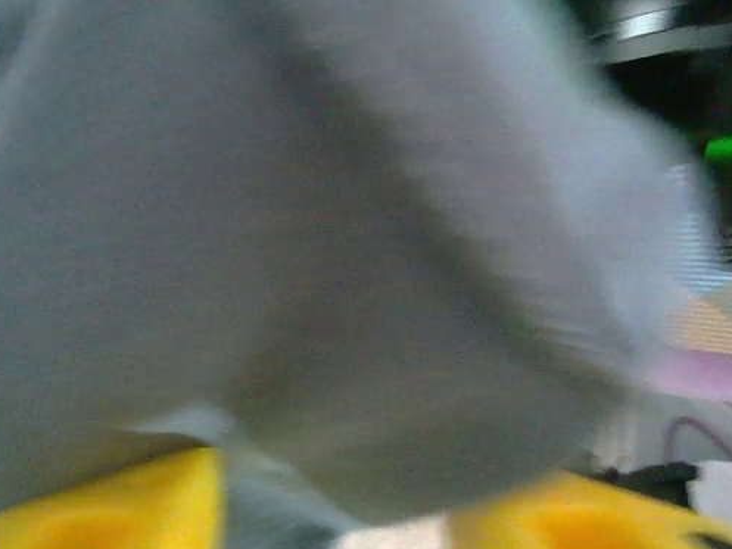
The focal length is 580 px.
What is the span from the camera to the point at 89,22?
0.059m

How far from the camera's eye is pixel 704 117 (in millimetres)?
160

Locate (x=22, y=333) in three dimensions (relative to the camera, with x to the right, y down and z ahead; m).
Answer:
(-0.041, 0.007, 0.067)

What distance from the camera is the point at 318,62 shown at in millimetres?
61

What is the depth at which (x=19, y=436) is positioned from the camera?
0.234ft

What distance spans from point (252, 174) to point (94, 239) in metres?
0.020

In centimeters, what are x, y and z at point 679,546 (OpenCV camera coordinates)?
(3.3, 2.9, 6.4)

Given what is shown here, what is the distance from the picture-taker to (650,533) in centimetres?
6.7

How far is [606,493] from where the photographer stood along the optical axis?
0.076 metres

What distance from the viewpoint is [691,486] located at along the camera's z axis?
40.2cm

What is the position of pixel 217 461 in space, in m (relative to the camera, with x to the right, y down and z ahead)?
(-0.022, 0.027, 0.084)

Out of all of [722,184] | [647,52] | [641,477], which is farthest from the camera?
[641,477]

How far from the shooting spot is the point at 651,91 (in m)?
0.155

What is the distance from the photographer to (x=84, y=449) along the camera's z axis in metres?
0.074

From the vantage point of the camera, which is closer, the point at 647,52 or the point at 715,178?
the point at 647,52

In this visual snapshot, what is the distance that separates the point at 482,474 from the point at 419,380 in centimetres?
1.8

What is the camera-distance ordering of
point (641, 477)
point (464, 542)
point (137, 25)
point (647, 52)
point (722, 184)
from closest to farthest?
point (137, 25), point (464, 542), point (647, 52), point (722, 184), point (641, 477)

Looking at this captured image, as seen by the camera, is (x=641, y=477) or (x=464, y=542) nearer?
(x=464, y=542)

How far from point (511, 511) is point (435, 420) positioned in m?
0.014

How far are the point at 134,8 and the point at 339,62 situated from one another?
23mm

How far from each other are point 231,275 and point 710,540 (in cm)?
6.1

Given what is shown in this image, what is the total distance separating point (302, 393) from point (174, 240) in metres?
0.025
